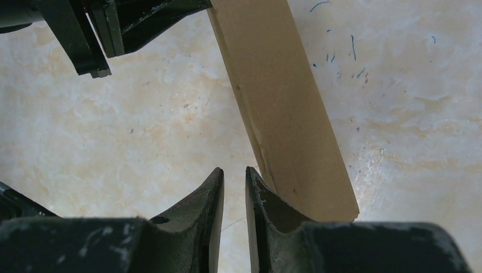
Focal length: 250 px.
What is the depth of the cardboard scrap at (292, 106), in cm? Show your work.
Real size ≈ 5.2 cm
Opposite edges: (244, 123), (320, 97)
Size in pixels = √((320 − 244)² + (123 − 97)²) = 80 px
Depth = focal length × real size / size in pixels = 250 × 5.2 / 80 = 16.2 cm
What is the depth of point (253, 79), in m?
0.152
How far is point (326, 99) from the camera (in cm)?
24.5
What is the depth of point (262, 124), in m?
0.150
